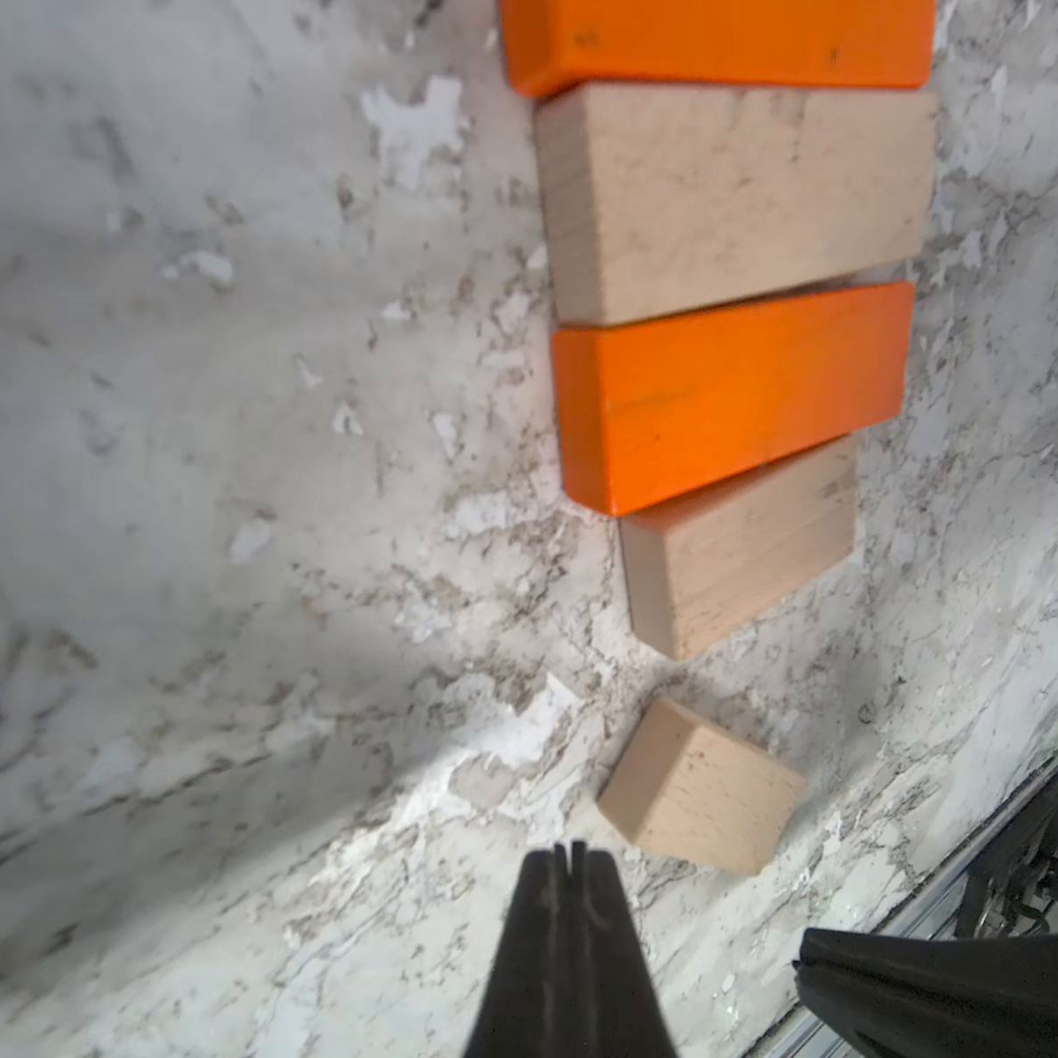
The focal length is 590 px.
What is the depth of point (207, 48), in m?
0.067
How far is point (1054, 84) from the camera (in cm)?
16.9
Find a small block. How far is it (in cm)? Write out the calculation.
Location: (700, 799)
Endpoints: (669, 856), (734, 735)
Size in pixels = √((734 - 669)² + (856 - 735)²) = 137 px
Actual size ≈ 3.1 cm
Distance from the camera = focal length · actual size / size in pixels = 590 · 3.1 / 137 = 13.4 cm
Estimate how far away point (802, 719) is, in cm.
18.4
